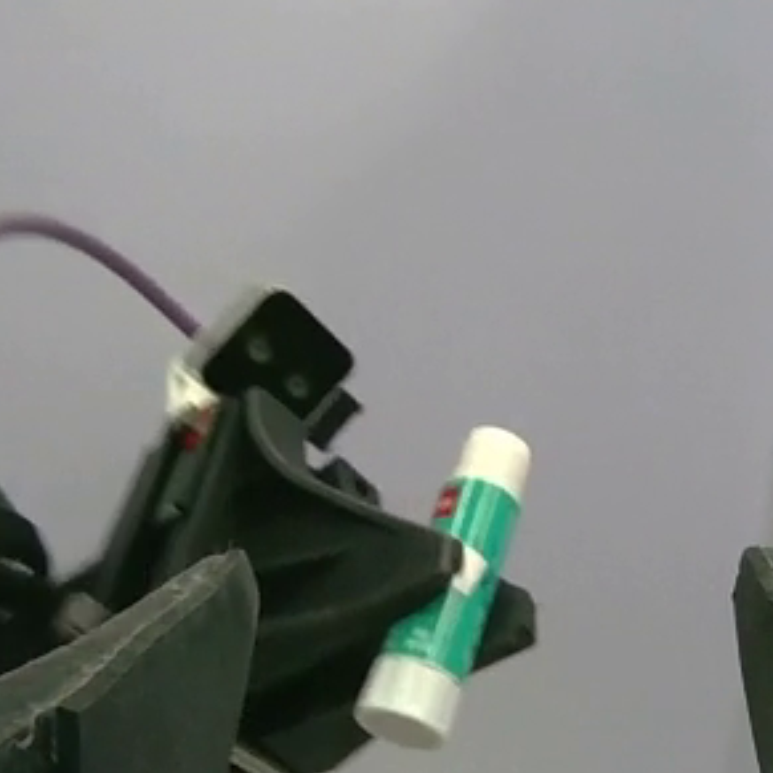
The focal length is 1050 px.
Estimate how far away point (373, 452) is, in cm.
76.7
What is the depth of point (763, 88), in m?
0.85
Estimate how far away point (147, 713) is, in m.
0.11
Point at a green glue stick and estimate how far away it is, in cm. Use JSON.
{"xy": [410, 691], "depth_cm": 21.6}
